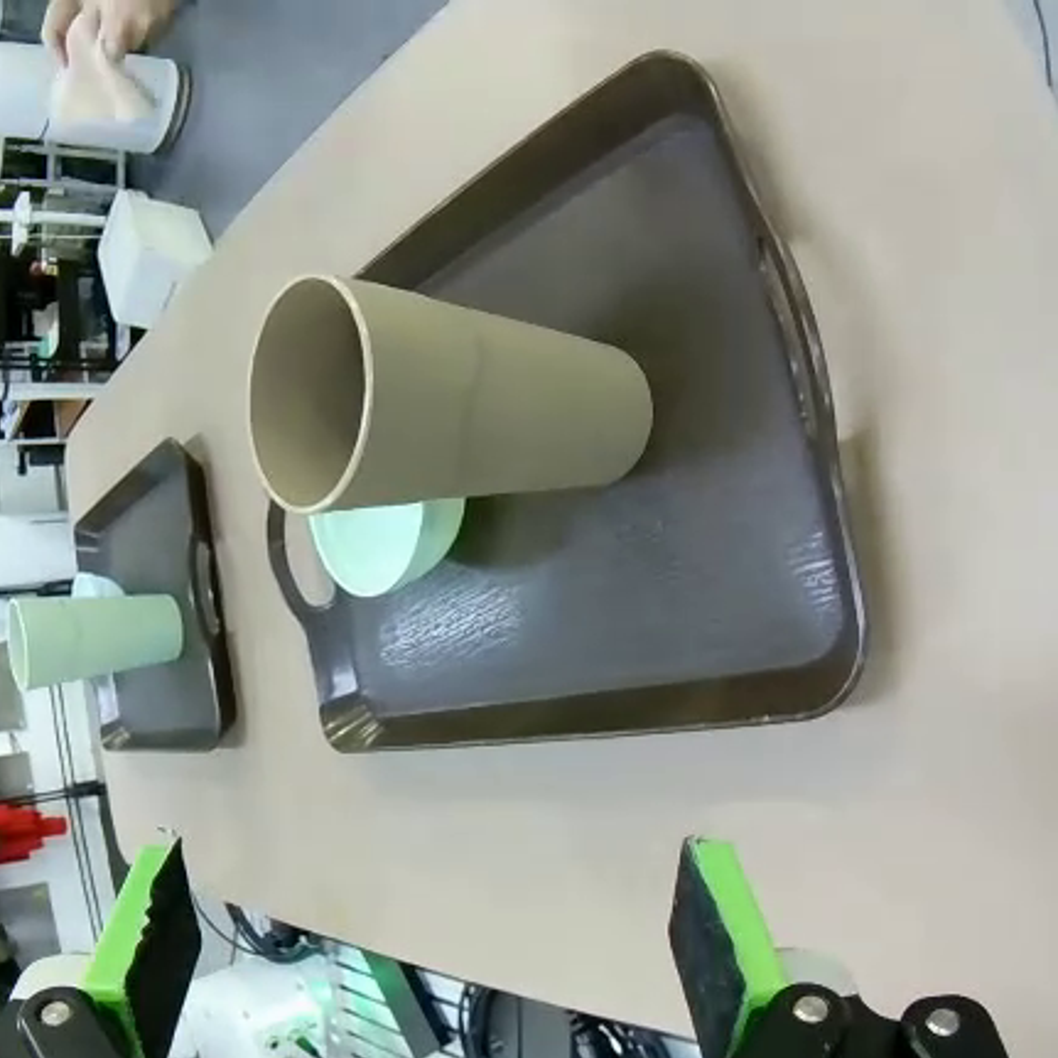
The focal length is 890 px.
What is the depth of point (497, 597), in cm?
47.3
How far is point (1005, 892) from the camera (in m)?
0.265
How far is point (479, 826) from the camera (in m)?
0.510
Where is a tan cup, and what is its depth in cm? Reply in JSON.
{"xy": [447, 406], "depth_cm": 29.5}
